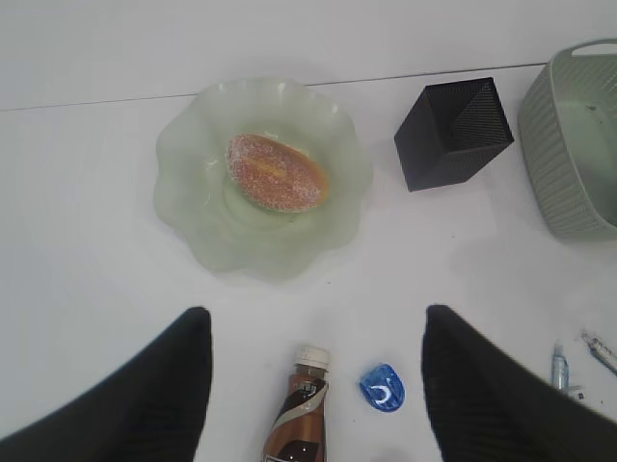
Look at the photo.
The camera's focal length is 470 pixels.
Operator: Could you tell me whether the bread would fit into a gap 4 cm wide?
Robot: no
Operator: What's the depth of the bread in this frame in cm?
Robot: approximately 47 cm
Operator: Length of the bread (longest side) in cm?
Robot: approximately 11 cm
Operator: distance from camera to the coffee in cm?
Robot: approximately 42 cm
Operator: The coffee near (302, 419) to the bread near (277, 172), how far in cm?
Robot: approximately 23 cm
